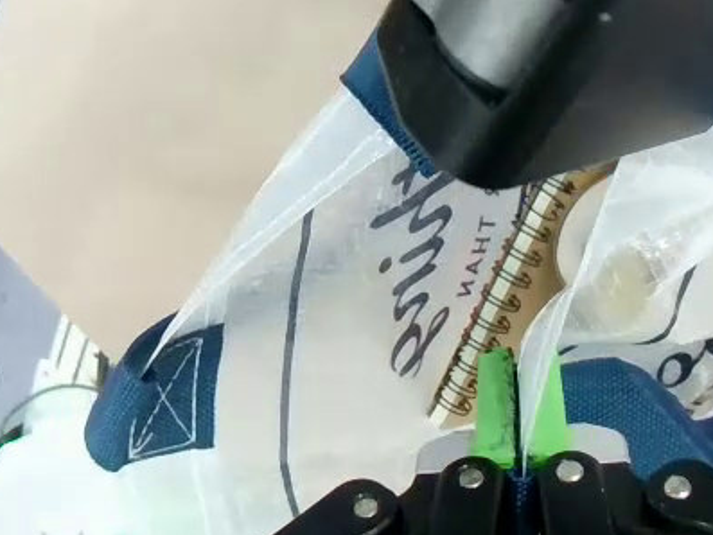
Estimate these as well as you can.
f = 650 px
the spot at (699, 523) distance from viewpoint: 8.6 centimeters
the spot at (175, 35) vs the spot at (453, 131) farther: the spot at (175, 35)
dist the spot at (79, 227) to the spot at (453, 131): 38.6 centimeters
camera-to-spot at (69, 54) distance: 40.1 centimeters
the spot at (63, 266) ↔ the spot at (69, 54) distance: 14.5 centimeters
the spot at (76, 149) to the spot at (699, 523) dist: 41.9 centimeters
measured depth of the spot at (63, 266): 42.0 centimeters
measured depth of the spot at (76, 149): 40.7 centimeters
